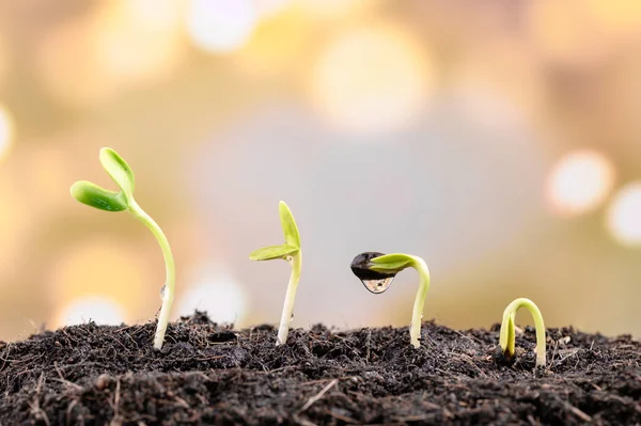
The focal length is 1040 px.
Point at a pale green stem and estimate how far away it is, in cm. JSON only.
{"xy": [167, 269], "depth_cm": 26.6}
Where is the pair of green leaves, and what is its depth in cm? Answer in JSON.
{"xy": [106, 194], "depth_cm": 25.5}
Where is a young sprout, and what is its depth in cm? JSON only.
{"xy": [138, 213], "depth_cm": 26.2}
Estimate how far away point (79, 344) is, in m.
0.270
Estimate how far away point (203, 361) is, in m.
0.258
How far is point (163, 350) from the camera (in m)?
0.265
